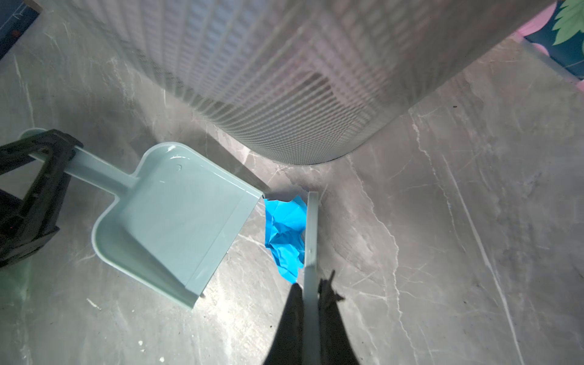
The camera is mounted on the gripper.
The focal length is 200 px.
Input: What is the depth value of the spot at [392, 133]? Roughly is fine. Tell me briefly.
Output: Depth: 24 cm.
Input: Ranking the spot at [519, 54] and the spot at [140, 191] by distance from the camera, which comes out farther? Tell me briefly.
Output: Farther: the spot at [519, 54]
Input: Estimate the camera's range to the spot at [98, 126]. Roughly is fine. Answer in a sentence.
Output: The camera is 23 cm from the spot at [98, 126].
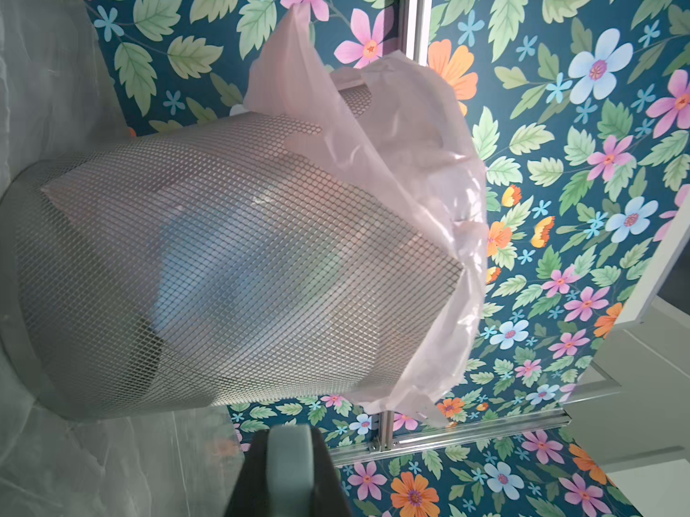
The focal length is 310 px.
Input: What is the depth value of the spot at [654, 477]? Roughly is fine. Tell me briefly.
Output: Depth: 97 cm.
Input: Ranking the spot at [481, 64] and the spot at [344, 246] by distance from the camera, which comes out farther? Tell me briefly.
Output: Farther: the spot at [481, 64]
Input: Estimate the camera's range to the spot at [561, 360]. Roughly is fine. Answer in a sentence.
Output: The camera is 90 cm from the spot at [561, 360].
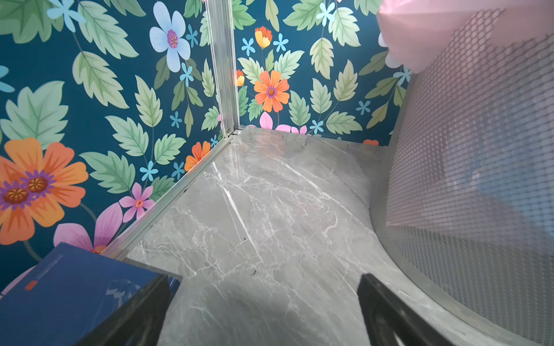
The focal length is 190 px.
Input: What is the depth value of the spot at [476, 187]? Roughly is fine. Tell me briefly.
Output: Depth: 13 cm.
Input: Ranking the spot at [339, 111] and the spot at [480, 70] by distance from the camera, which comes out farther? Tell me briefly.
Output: Farther: the spot at [339, 111]
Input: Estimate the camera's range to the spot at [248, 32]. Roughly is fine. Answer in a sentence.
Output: The camera is 41 cm from the spot at [248, 32].
